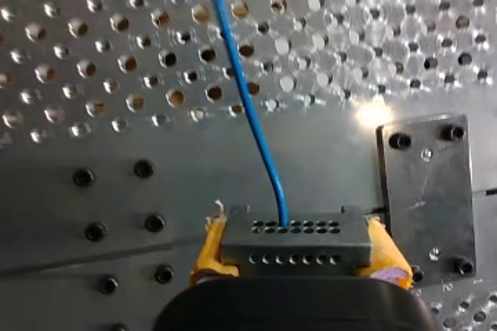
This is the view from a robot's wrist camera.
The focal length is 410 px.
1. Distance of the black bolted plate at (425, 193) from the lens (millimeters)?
239
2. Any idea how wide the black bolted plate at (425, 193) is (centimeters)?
5.2
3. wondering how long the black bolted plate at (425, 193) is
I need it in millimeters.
99
